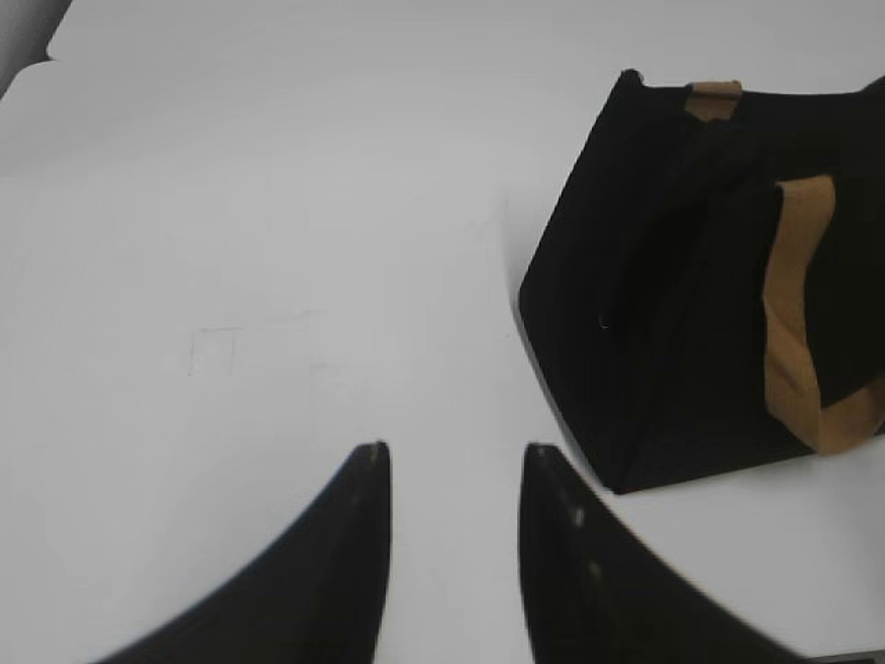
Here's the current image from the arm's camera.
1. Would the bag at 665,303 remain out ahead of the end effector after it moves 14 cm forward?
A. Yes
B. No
A
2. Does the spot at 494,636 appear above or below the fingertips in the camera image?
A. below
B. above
A
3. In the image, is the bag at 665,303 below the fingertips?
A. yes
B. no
B
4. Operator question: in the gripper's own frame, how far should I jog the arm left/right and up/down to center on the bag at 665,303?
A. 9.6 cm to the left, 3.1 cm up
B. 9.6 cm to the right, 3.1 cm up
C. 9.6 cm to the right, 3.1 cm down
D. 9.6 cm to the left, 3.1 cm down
C
